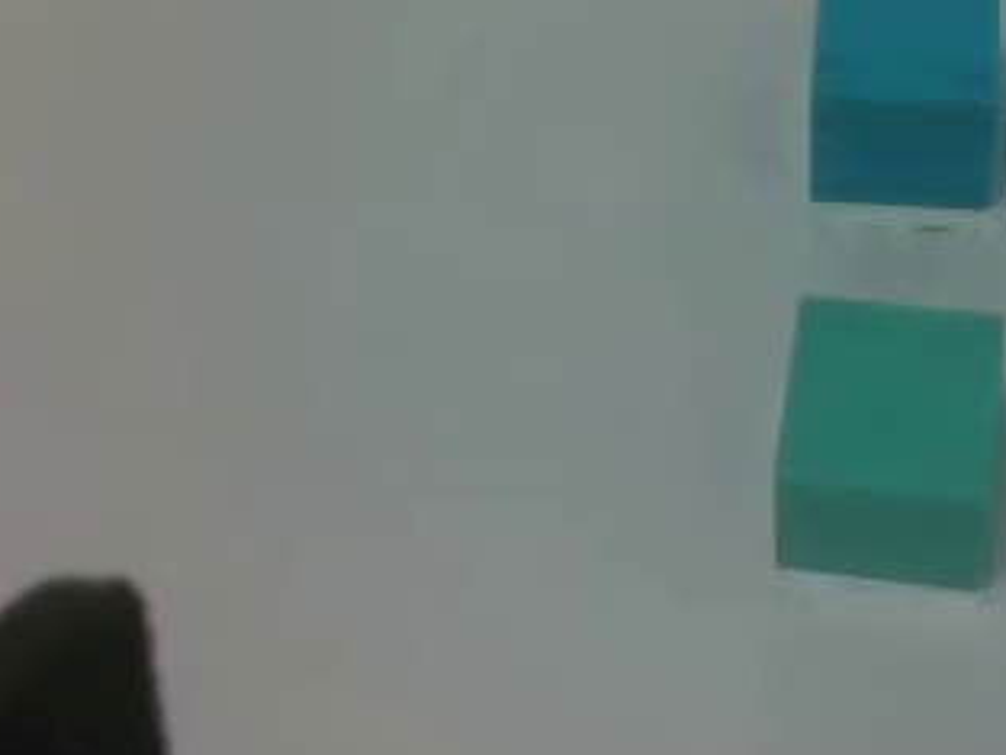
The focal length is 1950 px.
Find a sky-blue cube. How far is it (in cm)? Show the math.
Pixel: (904, 72)
Opposite edges: (814, 79), (1004, 87)
Size in the image = √((1004 − 814)² + (87 − 79)²) = 190 px
Actual size ≈ 4.0 cm
Distance = focal length × actual size ÷ size in the image = 1950 × 4.0 ÷ 190 = 41.1 cm
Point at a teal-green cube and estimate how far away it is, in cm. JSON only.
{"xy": [891, 435], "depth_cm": 36.7}
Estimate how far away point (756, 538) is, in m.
0.390
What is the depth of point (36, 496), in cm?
39.6
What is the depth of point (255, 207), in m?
0.442
